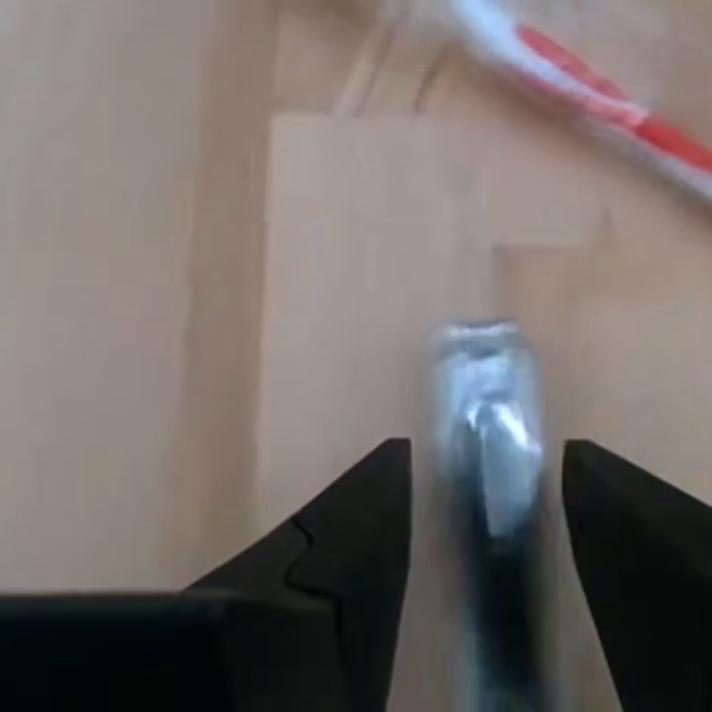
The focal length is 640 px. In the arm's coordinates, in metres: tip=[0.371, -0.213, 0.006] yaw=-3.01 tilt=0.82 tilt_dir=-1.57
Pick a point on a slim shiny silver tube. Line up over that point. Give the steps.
Slim shiny silver tube: pixel (483, 465)
Where the gripper would land: (491, 473)
Error right in the image ≈ -0.002 m
Error up in the image ≈ 0.001 m
Image right, in the arm's axes = (cos(yaw), sin(yaw)) = (cos(-3.01), sin(-3.01)) = (-0.991, -0.131)
Image up, in the arm's axes = (-sin(yaw), cos(yaw)) = (0.131, -0.991)
Move = error right * image right + error up * image up = -0.002 * (-0.991, -0.131) + 0.001 * (0.131, -0.991) = (0.002, -0.001) m
Target = tip + move = (0.371, -0.213) + (0.002, -0.001) = (0.373, -0.214) m
Length of the move = sqrt(0.002^2 + (-0.001)^2) = 0.002 m
Lined up already (within 0.02 m)? 0.002 < 0.02, so yes
